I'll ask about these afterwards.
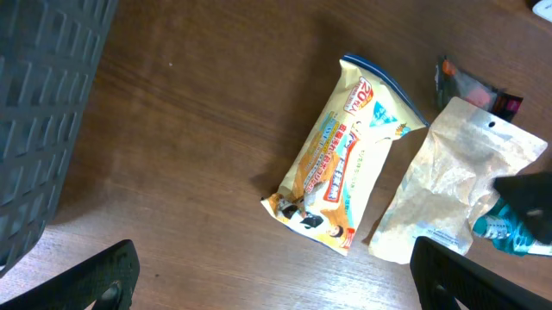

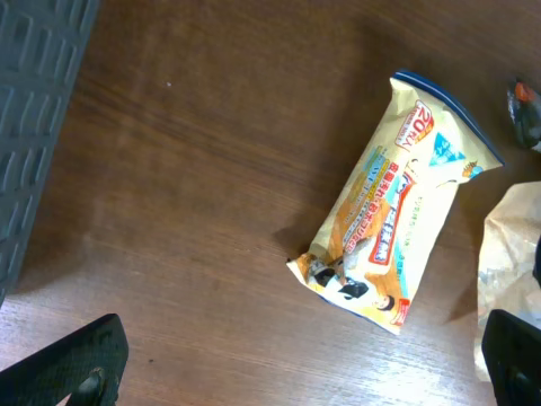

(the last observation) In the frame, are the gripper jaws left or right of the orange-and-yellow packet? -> Left
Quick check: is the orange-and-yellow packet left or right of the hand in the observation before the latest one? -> Right
